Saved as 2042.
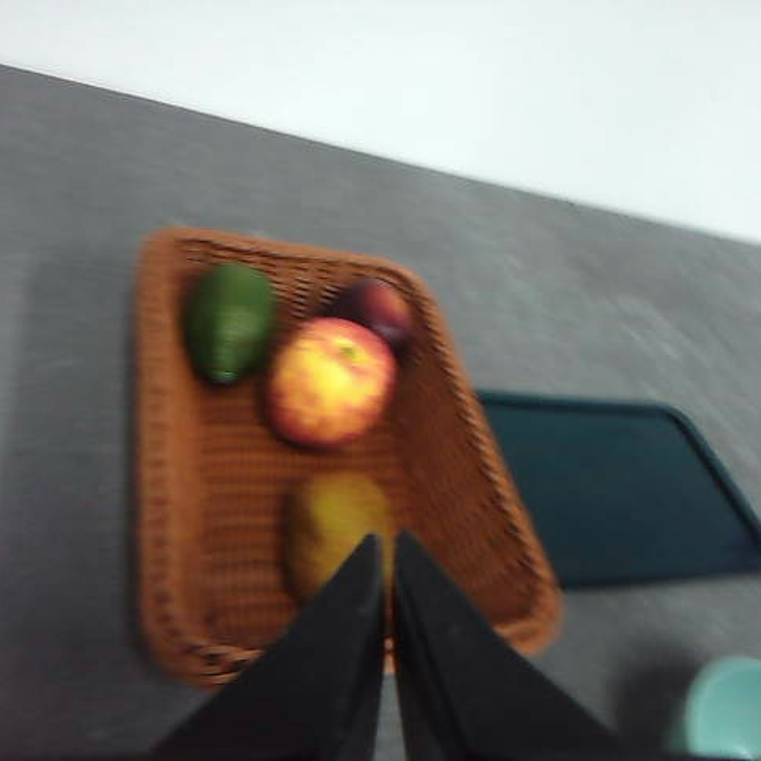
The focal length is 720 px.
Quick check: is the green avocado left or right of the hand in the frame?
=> left
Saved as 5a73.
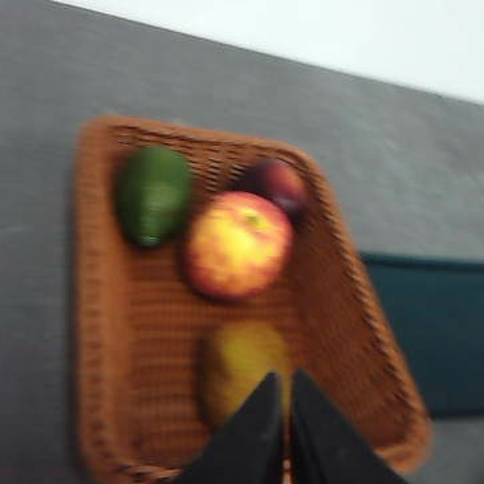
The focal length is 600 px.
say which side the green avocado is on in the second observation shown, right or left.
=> left
